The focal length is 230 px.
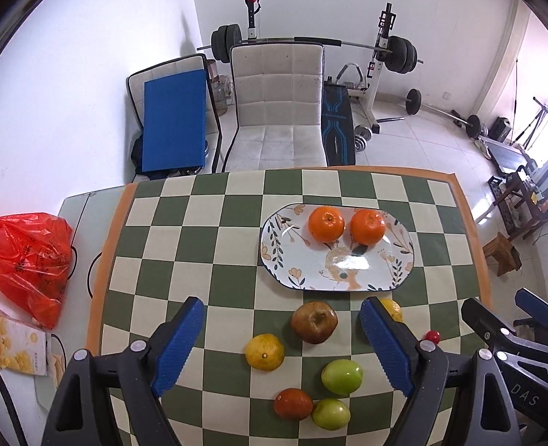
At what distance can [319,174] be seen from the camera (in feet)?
1.593

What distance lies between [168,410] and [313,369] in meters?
0.270

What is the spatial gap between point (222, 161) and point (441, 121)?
8.018 ft

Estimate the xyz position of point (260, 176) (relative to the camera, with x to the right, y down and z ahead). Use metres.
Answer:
(-0.029, -0.101, 0.489)

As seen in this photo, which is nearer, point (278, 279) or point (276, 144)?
point (278, 279)

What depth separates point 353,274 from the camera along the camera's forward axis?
0.364 m

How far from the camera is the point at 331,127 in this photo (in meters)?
1.444

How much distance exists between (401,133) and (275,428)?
7.043 feet

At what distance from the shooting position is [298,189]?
46.7cm

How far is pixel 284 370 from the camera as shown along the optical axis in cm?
30.2

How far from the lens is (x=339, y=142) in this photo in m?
1.399

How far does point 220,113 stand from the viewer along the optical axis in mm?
1852

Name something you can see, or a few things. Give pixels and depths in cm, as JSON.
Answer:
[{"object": "brown apple", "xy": [314, 322], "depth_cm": 28.9}]

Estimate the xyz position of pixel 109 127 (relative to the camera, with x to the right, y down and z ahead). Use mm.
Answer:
(-717, -428, 734)

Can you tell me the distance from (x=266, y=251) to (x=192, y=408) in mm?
308

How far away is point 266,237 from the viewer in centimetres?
39.1

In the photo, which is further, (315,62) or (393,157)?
(393,157)

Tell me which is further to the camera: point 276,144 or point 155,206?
point 276,144
